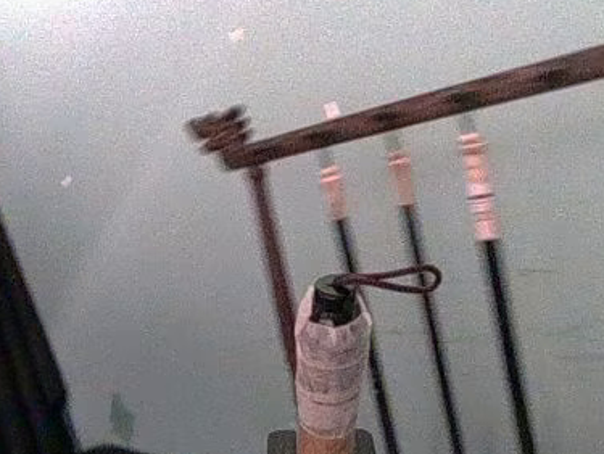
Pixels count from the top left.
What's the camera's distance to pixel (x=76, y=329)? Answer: Roughly 87.9 centimeters.
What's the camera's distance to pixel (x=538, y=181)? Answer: Roughly 40.6 centimeters.
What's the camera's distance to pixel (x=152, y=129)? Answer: Roughly 65.4 centimeters.
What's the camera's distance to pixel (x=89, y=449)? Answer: Roughly 89.3 centimeters.
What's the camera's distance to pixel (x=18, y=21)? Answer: Roughly 76.8 centimeters.
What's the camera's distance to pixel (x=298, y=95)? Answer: Roughly 51.6 centimeters.
